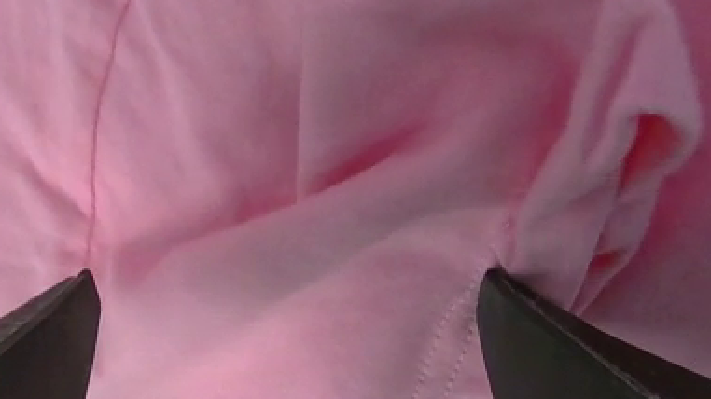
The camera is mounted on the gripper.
* **fingertips to the soft light pink cotton t-shirt at pixel x=323, y=34 along approach axis:** 0.037m.
* **the soft light pink cotton t-shirt at pixel x=323, y=34 side-to-side offset:** 0.007m right.
